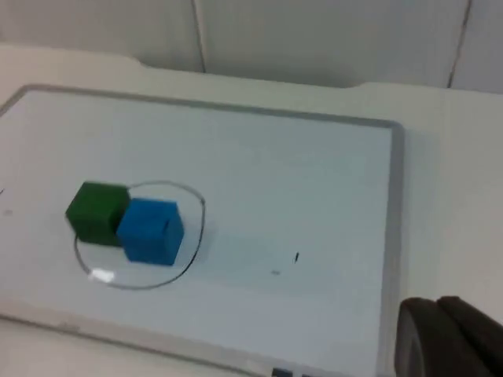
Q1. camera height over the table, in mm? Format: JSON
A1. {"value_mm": 399}

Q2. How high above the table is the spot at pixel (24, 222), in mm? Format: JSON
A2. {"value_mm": 0}

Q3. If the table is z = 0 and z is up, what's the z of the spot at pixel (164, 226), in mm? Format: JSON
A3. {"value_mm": 52}

